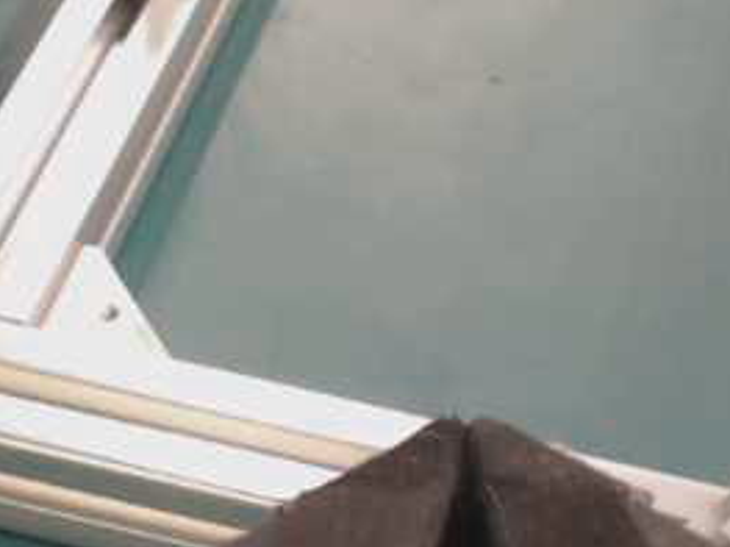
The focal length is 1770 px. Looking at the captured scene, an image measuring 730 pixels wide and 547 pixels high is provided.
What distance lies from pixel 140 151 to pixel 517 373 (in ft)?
0.350

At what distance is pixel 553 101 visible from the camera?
0.477 metres

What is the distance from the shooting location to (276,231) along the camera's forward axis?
0.432m

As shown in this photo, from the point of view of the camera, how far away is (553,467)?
0.423ft

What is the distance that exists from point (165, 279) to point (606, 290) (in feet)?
0.346

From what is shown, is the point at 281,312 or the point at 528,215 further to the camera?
the point at 528,215

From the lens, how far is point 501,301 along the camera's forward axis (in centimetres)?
42.1

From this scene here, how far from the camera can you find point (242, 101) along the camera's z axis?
0.467 m

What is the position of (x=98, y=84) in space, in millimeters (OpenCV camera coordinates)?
(-64, -45, 433)

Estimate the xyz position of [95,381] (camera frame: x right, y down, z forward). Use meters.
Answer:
(-0.055, 0.022, 0.361)

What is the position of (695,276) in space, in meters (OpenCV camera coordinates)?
(0.081, 0.001, 0.432)

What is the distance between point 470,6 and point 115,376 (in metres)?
0.189

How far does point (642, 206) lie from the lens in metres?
0.448

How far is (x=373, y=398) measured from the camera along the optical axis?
0.395 m

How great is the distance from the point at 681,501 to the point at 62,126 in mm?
177

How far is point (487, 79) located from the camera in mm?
481

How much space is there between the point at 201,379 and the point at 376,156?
11.1 centimetres

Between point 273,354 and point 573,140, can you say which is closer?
point 273,354

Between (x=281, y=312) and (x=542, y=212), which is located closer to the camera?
(x=281, y=312)

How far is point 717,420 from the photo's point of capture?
1.309ft

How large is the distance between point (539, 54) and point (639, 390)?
124 millimetres
